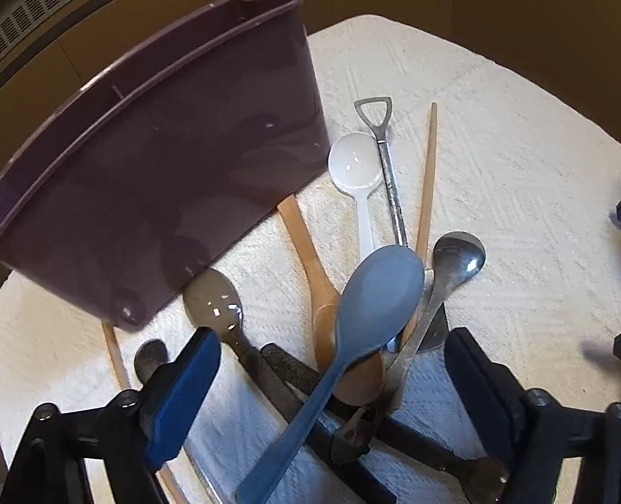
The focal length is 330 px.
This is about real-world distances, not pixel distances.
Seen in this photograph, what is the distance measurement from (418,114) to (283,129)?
112mm

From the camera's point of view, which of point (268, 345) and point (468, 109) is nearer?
point (268, 345)

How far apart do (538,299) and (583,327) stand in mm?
34

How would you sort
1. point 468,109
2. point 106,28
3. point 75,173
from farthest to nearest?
point 106,28 > point 468,109 > point 75,173

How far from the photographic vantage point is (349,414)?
0.418ft

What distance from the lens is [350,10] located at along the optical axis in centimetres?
55.3

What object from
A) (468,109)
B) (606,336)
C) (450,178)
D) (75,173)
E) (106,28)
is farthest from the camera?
(106,28)

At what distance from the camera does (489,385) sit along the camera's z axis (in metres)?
0.075

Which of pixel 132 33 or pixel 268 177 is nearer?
pixel 268 177

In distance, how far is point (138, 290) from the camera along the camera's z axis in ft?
0.525

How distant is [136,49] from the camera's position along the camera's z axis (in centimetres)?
14.0

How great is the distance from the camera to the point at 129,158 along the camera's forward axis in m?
0.112

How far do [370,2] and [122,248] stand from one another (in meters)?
0.704

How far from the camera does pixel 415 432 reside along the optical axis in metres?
0.119

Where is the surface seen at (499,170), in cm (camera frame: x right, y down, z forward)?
(12.0, -5.2, 17.8)

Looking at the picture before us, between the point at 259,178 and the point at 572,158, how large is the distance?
8.60 inches

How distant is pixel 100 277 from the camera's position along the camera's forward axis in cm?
13.7

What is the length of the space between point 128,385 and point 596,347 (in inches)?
10.23

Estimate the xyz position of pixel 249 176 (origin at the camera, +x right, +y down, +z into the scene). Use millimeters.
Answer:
(-32, -39, 163)

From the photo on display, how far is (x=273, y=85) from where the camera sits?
13.5 cm

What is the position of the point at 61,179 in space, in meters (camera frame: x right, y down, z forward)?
(-0.095, -0.026, 0.095)

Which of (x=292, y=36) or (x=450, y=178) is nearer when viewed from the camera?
(x=292, y=36)

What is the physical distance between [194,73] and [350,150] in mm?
120
